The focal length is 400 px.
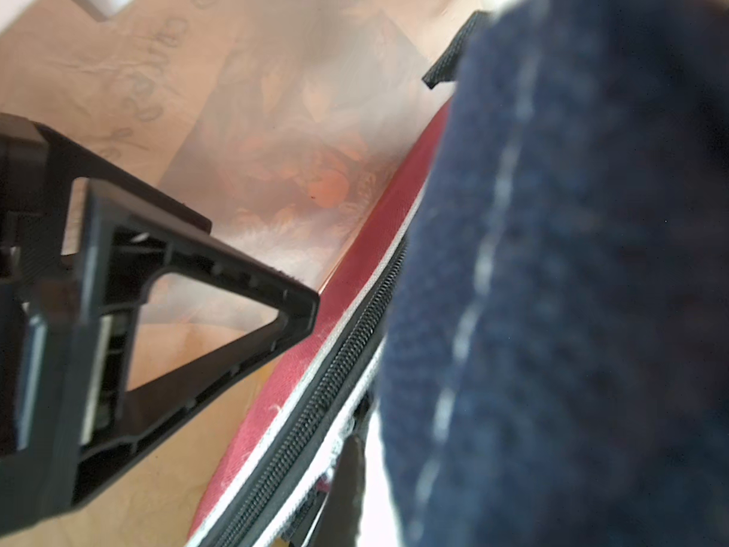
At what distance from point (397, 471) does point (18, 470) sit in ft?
0.235

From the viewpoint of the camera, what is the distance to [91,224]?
70mm

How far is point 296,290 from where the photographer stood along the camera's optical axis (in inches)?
4.73

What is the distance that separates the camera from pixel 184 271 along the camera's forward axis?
8.9 centimetres

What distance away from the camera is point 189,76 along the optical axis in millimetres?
188

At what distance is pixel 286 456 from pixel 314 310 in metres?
0.051

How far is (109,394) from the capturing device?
88mm

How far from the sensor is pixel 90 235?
70mm

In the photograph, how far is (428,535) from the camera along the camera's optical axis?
0.217ft

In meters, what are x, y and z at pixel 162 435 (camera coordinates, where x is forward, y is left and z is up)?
(0.101, 0.049, -0.036)

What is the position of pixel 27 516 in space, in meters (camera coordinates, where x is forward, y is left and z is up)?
(0.083, 0.067, -0.044)

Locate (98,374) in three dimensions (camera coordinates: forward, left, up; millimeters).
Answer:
(83, 54, -19)

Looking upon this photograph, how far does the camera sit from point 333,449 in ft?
0.461

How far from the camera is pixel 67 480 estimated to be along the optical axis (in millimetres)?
85
